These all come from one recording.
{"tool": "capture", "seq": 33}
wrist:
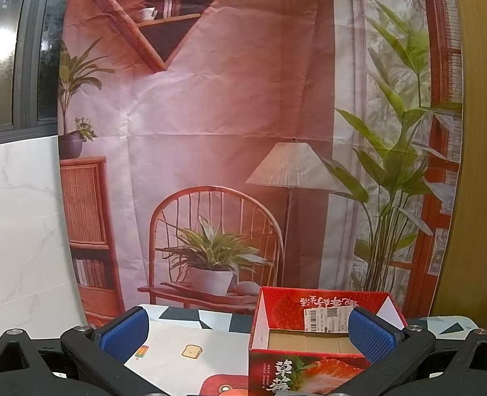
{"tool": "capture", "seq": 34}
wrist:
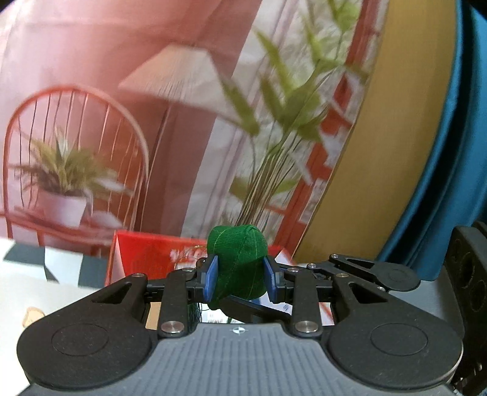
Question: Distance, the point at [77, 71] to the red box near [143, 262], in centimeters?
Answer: 40.6

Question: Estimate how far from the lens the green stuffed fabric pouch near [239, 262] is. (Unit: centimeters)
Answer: 14.4

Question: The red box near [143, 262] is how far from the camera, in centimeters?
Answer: 33.7

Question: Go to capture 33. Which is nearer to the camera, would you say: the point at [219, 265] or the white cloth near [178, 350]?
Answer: white cloth near [178, 350]

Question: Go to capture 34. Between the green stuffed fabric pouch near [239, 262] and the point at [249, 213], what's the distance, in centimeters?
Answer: 47.6

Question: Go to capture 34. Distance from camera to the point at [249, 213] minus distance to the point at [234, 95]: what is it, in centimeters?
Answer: 16.4

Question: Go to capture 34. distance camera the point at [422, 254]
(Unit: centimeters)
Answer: 46.2

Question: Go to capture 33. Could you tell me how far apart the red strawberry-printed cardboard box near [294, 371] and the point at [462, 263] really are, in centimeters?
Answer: 65.5

